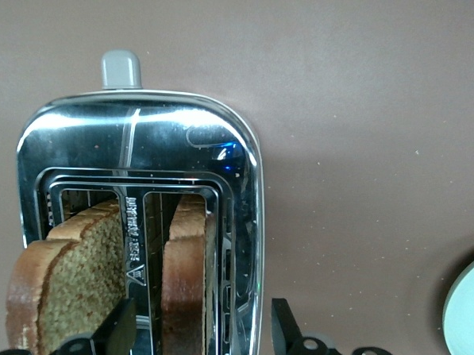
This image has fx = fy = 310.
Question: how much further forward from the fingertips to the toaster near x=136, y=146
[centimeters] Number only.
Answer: 1.4

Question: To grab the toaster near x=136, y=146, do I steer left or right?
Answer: left

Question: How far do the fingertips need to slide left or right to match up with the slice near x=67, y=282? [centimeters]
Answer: 7.5 to the left

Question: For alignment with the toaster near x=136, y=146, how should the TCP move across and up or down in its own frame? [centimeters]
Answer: 3.7 to the left, 8.8 up

